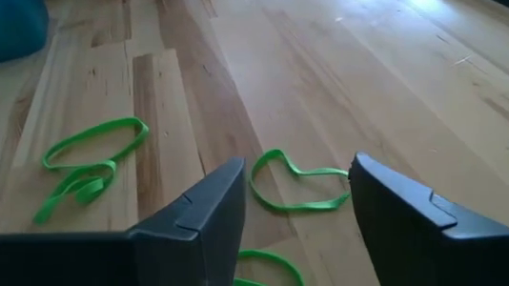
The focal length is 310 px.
Say how far the tool tip is from the teal basket located at (5,17). Answer in inches. A rough figure will do.
Answer: 14
